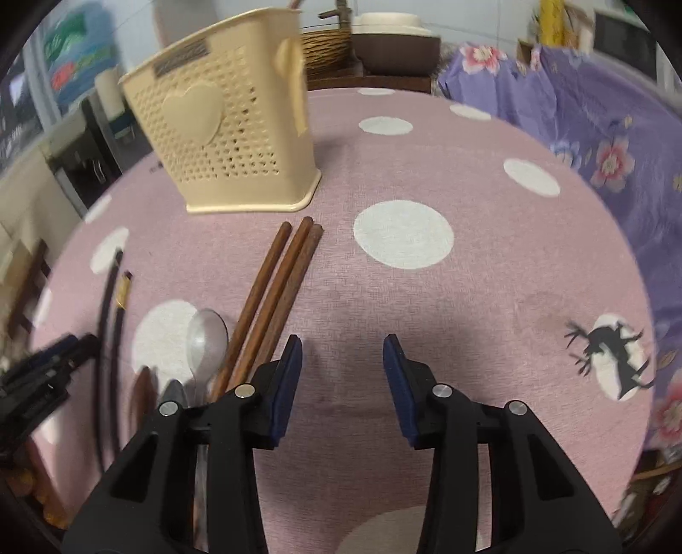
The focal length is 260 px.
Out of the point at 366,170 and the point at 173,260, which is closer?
the point at 173,260

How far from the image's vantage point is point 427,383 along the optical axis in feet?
0.268

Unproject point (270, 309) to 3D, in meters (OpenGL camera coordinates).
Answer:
(-0.041, -0.020, -0.147)

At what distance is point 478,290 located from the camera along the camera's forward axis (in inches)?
5.74

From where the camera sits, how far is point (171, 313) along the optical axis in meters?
0.158

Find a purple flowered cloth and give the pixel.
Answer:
(597, 128)

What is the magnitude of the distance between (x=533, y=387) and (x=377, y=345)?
0.094 metres

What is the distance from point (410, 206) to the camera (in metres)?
0.196

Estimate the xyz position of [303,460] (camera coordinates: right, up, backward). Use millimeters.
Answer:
(-18, -88, -101)

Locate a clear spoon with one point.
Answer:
[207, 337]

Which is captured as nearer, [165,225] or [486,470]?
[486,470]

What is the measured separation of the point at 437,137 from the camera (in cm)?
27.0

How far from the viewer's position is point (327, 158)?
253 mm

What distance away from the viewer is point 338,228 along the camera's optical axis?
18.8 centimetres

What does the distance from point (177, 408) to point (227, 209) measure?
0.188 m

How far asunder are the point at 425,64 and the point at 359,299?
671 mm

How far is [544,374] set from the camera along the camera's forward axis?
10.7 centimetres

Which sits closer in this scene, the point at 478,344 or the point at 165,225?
the point at 478,344

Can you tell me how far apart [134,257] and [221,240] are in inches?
4.35

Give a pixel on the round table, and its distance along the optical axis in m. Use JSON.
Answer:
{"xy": [426, 298], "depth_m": 0.147}
